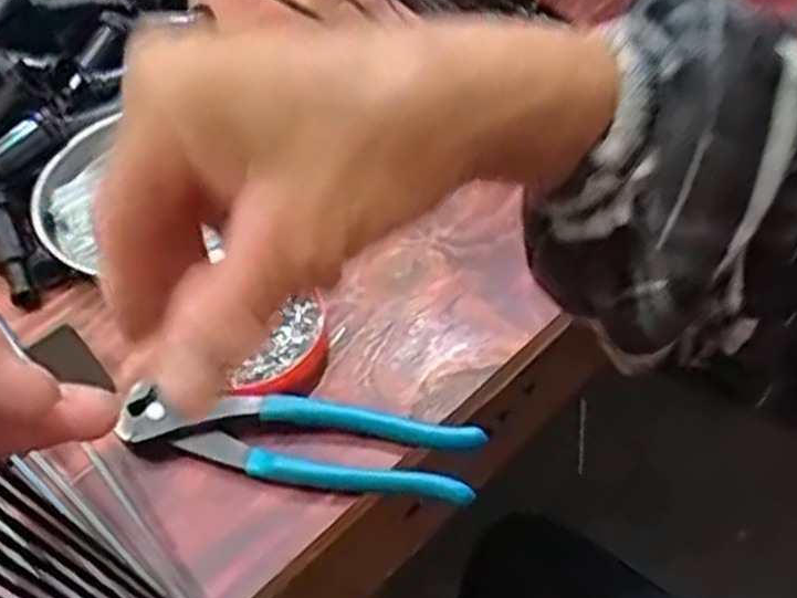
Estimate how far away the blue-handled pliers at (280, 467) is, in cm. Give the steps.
Edge pixels: (115, 428), (474, 492)
Real span parallel to the image plane: about 16.5 cm
Apparent span = sqrt((474 - 115)^2 + (492 - 428)^2) = 365 px
Focal length: about 890 px
Distance from the camera = focal length * real span / apparent span = 890 * 16.5 / 365 = 40.2 cm
